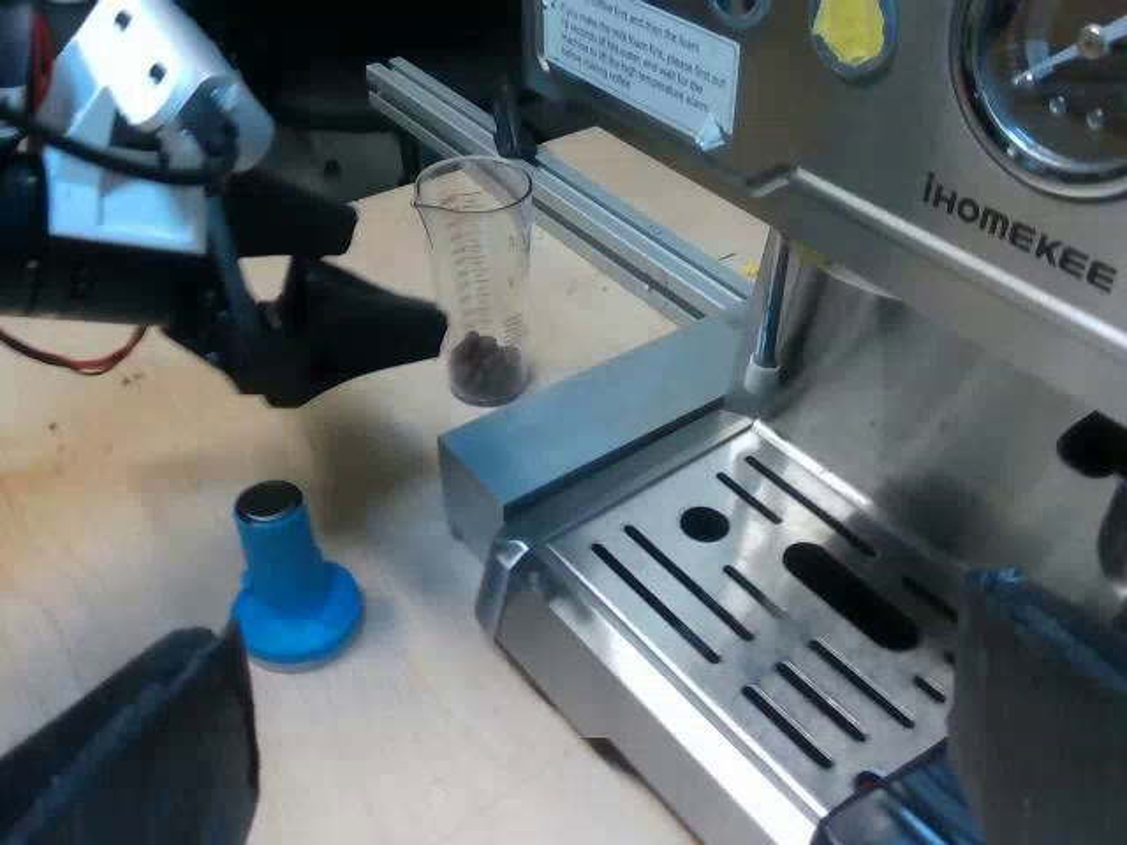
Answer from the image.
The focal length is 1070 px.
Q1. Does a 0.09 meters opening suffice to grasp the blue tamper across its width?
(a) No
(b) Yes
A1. b

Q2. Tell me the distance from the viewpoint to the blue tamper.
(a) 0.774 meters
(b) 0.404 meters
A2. b

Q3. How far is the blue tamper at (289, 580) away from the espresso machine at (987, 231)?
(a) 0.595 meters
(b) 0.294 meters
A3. b

